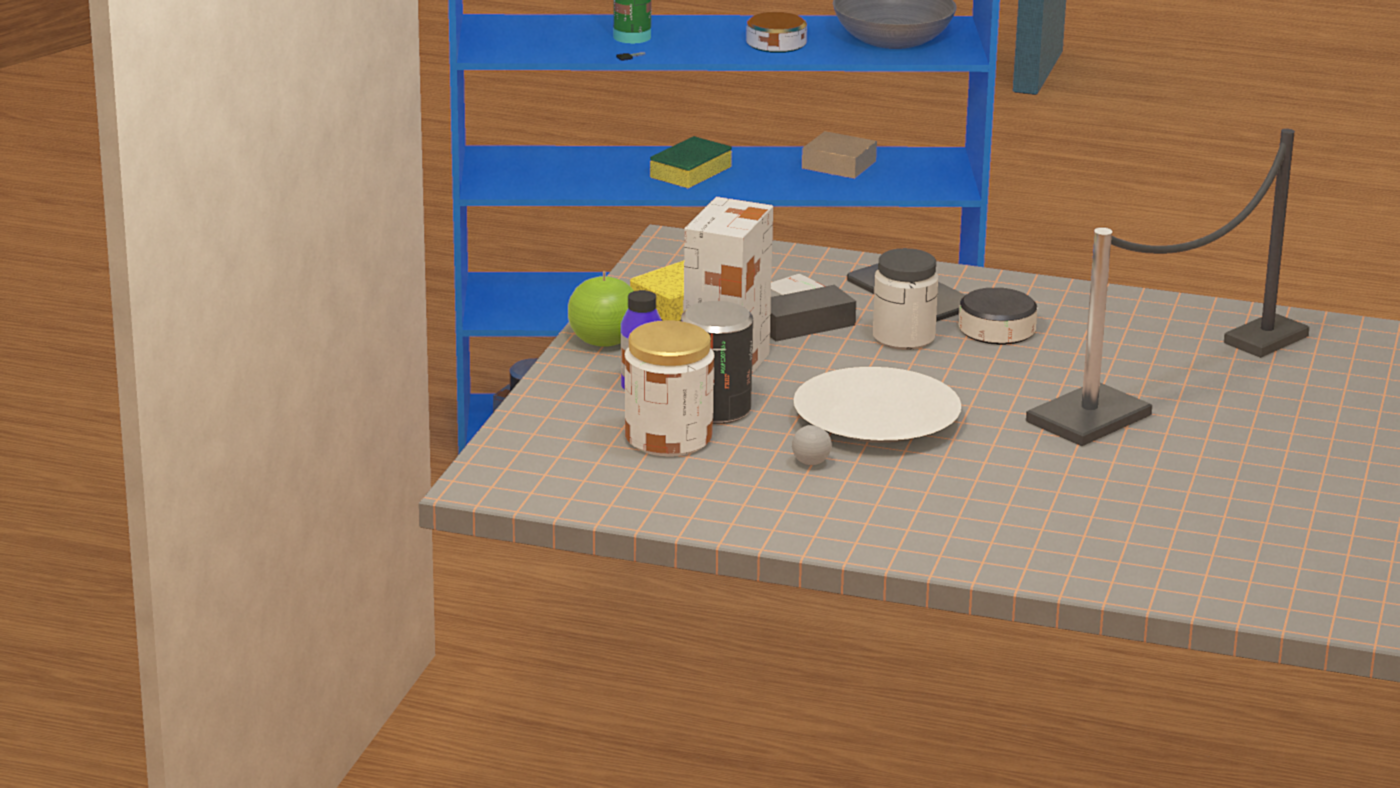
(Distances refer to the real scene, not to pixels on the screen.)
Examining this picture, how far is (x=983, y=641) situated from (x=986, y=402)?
907mm

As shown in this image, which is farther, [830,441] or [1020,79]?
[1020,79]

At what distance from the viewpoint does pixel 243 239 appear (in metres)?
3.218

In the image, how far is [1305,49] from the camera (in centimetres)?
622.3

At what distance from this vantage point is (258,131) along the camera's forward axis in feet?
10.555

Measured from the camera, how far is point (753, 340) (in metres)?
3.246

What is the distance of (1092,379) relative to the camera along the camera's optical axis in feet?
10.318

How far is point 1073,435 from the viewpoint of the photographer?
10.233 ft

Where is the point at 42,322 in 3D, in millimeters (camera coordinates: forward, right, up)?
(4928, -1060, 115)

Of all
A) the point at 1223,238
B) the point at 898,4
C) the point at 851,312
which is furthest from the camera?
the point at 1223,238

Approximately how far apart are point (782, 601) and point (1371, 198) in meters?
1.852

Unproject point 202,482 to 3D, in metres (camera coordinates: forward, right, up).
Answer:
(3.203, -0.521, -0.093)

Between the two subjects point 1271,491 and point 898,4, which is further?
point 898,4

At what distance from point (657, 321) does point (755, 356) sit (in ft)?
0.634

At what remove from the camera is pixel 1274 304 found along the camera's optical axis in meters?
3.332

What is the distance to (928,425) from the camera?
3137mm

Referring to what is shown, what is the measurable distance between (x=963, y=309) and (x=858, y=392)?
8.06 inches
